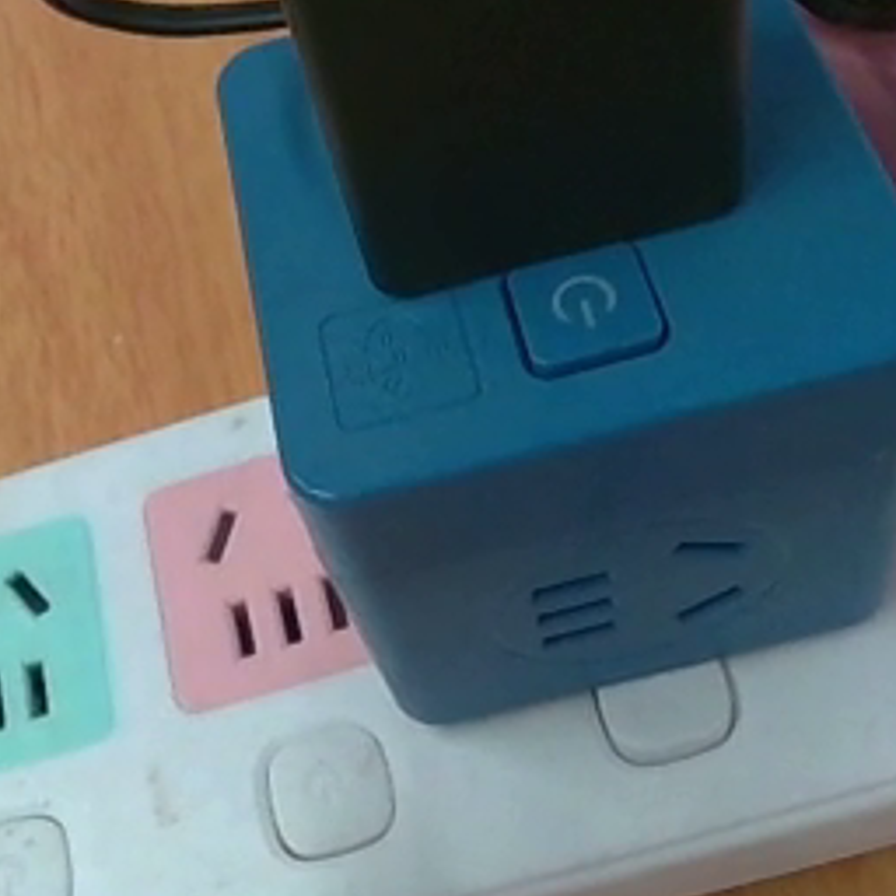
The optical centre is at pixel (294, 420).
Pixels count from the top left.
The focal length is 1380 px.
quick one: x, y, z of the power button from the camera in mm? axes x right, y down, z forward. -> 26, -10, 122
